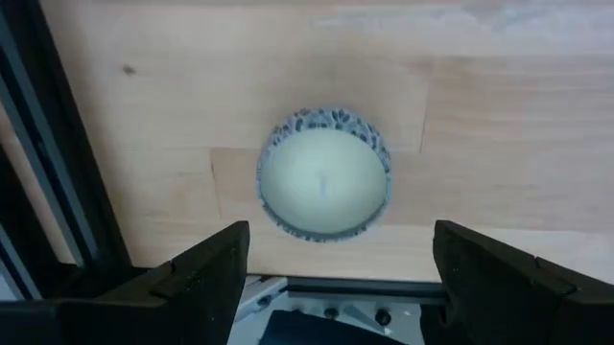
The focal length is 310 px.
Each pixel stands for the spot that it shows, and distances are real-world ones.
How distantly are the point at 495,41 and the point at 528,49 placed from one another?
0.58 inches

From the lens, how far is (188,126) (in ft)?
0.56

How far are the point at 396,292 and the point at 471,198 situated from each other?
8.1 cm

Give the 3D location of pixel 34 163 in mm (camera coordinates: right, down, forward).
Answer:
(-160, -7, 178)

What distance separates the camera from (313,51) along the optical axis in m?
0.15

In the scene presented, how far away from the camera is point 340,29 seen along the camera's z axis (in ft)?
0.47

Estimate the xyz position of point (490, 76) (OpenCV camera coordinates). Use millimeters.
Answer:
(84, -46, 142)

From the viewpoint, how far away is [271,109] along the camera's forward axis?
0.532 ft

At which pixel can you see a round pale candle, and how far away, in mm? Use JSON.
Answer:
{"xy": [322, 184], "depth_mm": 137}

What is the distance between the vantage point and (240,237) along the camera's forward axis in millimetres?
94

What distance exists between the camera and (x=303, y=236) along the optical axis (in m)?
0.15

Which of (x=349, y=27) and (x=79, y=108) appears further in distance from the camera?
(x=79, y=108)

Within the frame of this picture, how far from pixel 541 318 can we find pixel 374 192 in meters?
0.08

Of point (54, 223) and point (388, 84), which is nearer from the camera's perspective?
point (388, 84)

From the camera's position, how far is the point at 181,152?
0.18 m

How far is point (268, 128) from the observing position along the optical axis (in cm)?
16.7

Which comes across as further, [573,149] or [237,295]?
[573,149]

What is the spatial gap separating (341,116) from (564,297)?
10.0 cm
